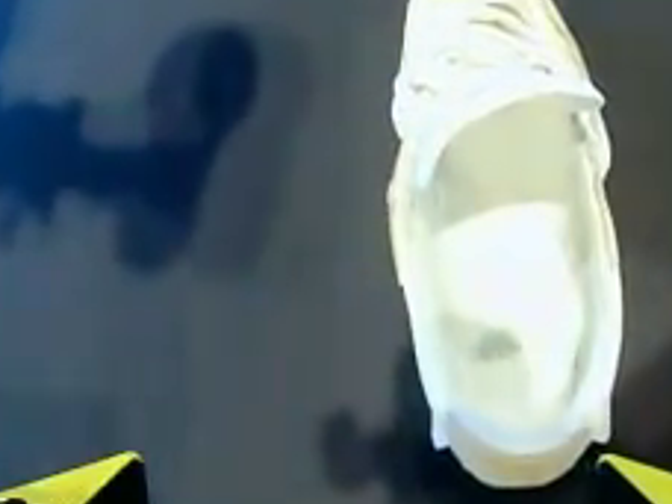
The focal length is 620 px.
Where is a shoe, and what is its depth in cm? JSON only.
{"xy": [505, 231], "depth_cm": 29.7}
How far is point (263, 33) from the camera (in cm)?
41.2
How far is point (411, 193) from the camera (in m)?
0.227
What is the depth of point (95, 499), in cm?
8.2
